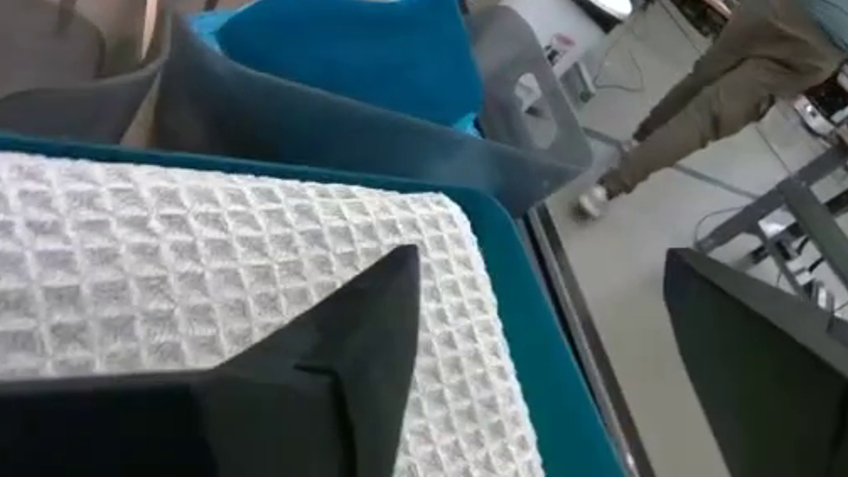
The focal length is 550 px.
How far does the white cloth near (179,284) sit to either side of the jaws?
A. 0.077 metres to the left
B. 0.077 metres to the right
A
